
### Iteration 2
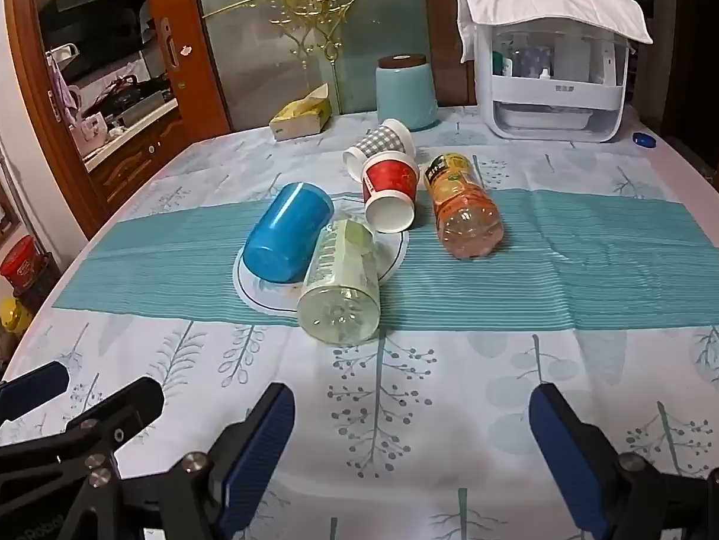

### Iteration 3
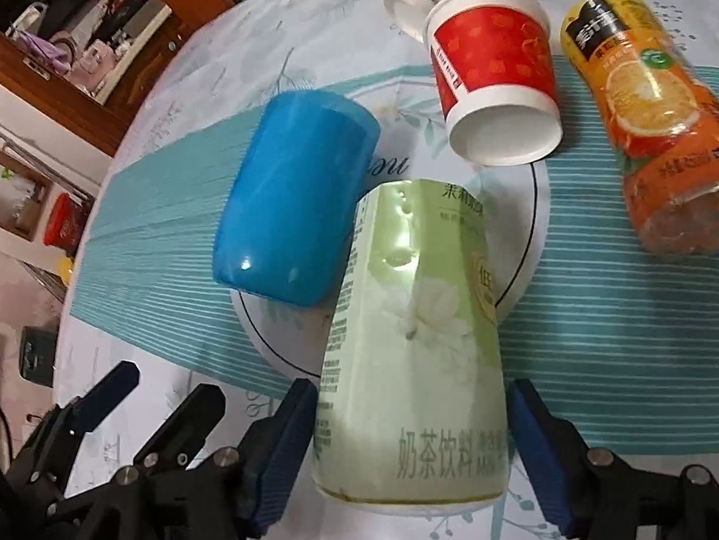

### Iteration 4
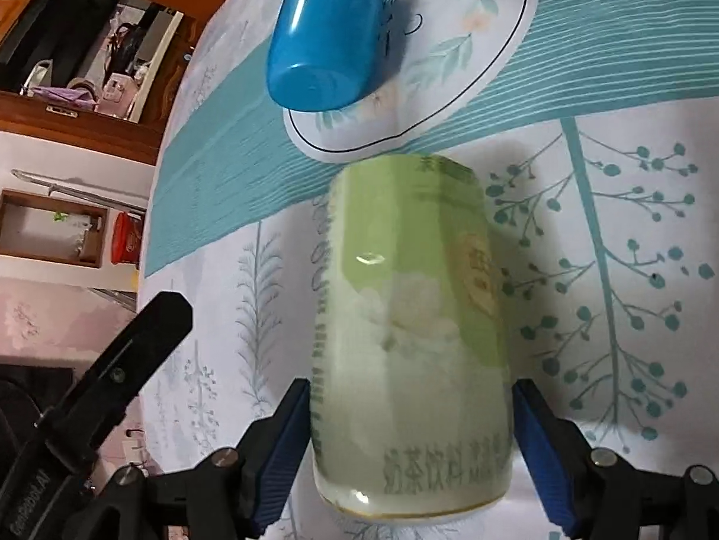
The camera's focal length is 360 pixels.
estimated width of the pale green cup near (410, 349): 2.1 inches
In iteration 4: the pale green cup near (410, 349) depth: 3.5 inches
